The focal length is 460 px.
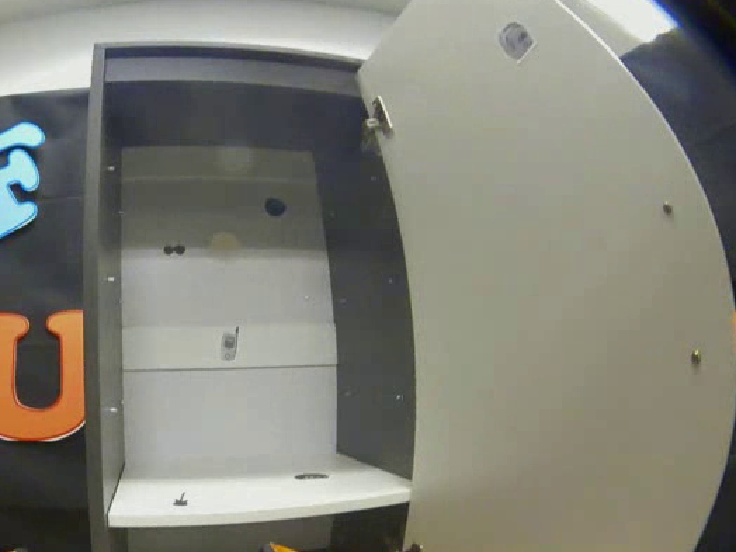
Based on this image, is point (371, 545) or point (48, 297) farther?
point (48, 297)

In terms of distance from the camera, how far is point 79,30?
3.810ft

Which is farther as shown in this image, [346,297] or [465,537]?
[346,297]

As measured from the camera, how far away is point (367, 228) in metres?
0.625

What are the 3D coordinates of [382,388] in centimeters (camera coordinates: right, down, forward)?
(2.4, 15.8, 56.7)

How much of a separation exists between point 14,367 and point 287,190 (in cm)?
63.0

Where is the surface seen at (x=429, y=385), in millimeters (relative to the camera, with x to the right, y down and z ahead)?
(70, 123, 465)

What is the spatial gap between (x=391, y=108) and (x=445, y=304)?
0.275 metres

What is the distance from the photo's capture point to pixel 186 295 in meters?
0.636

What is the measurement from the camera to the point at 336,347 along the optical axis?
713mm

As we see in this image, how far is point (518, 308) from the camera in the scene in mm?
363

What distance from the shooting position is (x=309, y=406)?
2.194 feet

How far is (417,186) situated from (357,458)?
1.383 feet

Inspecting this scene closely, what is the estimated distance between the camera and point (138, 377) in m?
0.562

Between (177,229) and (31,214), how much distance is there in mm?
405

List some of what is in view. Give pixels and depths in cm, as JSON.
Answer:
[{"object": "cabinet", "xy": [242, 337], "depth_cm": 65.2}]

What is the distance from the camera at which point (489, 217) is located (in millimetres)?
398

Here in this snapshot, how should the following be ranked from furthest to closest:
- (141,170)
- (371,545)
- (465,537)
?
(141,170), (371,545), (465,537)
